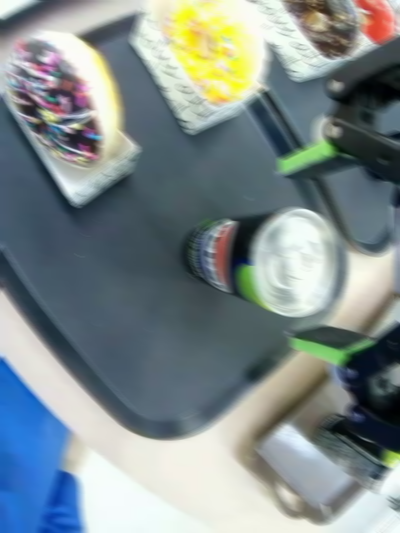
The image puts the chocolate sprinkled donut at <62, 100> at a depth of 0.119 m.
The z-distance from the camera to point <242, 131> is 0.252 m.
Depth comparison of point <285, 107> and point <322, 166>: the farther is point <285, 107>.
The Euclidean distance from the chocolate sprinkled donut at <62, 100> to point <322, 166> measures 0.124 m.
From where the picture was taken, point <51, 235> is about 0.198 m away.
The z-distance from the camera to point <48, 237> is 0.196 m.
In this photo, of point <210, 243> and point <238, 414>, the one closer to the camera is point <210, 243>.
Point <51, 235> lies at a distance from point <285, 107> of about 0.244 m.
